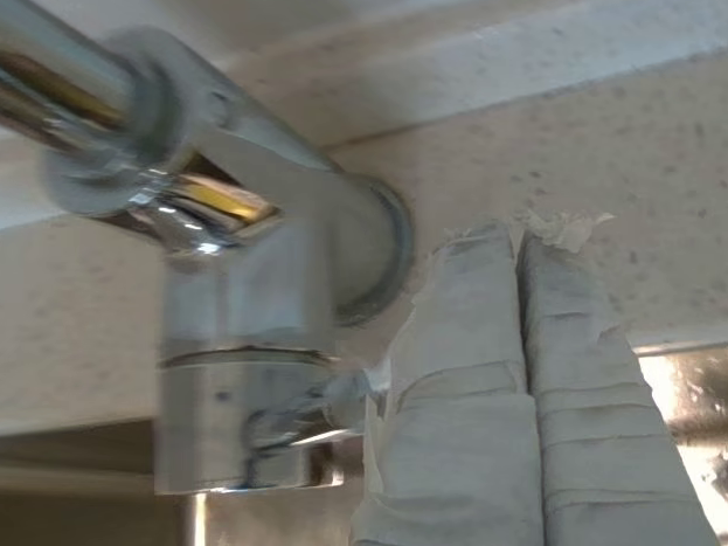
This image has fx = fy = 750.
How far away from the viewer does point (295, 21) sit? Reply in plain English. Roughly 9.6 inches from the viewpoint.
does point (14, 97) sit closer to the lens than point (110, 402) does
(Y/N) Y
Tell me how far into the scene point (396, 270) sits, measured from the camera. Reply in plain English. Point (396, 270) sits about 10.1 inches away.
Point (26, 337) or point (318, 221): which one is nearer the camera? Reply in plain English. That would be point (318, 221).
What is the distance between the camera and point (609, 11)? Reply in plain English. Roughly 8.7 inches.
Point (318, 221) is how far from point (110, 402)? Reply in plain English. It's about 5.7 inches.
